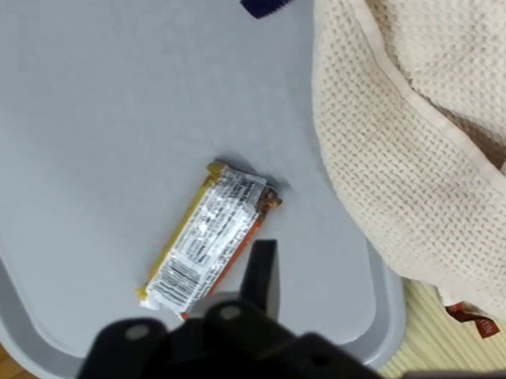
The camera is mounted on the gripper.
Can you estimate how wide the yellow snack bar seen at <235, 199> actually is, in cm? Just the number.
4.1
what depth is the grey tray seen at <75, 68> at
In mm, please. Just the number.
315
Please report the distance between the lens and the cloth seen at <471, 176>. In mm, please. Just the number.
263
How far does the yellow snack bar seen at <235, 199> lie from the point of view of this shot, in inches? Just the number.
12.3
